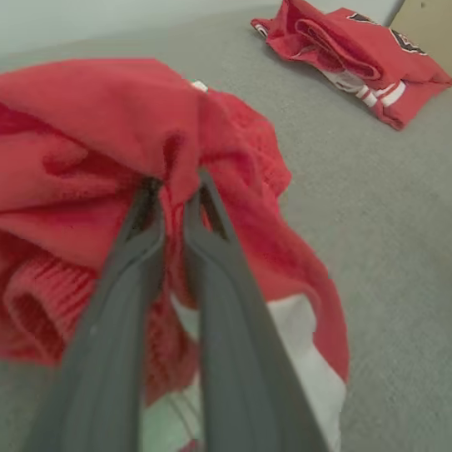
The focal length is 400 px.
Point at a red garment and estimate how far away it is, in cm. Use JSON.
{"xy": [365, 57], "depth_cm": 37.3}
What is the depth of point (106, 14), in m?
0.541
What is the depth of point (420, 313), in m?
0.227
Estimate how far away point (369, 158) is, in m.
0.318
